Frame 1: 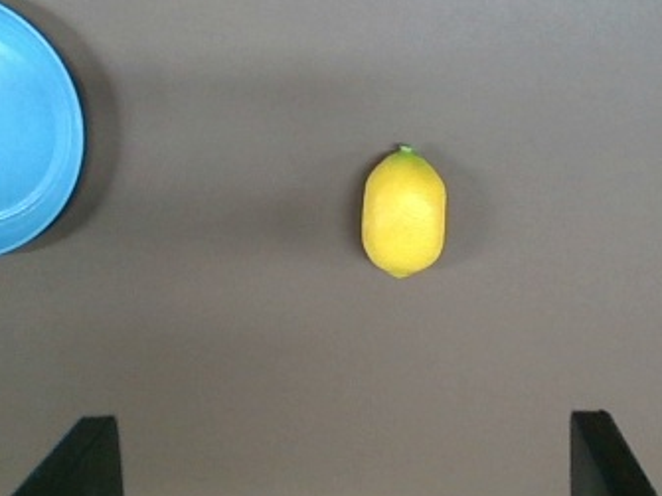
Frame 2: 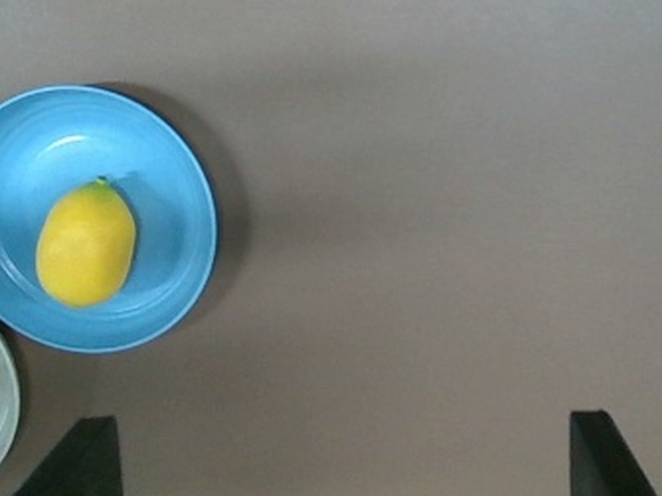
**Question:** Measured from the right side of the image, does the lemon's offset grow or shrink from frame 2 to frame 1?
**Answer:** Shrink.

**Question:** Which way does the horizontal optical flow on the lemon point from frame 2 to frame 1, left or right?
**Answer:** Right.

